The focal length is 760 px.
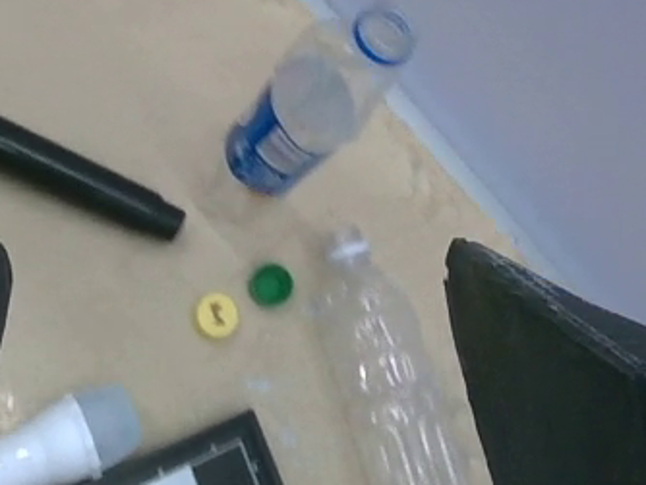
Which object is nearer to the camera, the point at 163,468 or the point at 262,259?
the point at 163,468

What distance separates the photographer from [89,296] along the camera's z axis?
1.594 ft

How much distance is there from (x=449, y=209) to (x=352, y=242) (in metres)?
0.14

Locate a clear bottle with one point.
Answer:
(391, 389)

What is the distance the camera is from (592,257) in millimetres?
654

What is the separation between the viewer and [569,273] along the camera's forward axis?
2.202 feet

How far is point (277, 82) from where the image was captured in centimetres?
41.9

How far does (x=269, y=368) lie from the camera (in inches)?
20.82

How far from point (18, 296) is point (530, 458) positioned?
0.41 meters

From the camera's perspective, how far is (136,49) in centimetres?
54.9

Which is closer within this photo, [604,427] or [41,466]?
[604,427]

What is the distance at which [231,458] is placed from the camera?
47.9cm

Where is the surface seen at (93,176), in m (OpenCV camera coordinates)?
(-0.148, -0.042, 0.477)

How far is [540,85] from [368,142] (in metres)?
0.14

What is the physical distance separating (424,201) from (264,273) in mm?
161

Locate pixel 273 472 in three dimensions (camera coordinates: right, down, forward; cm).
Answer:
(-3.2, 14.3, 48.9)

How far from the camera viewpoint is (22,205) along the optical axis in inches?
18.89

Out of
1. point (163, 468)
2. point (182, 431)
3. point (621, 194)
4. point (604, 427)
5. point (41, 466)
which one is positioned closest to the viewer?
point (604, 427)
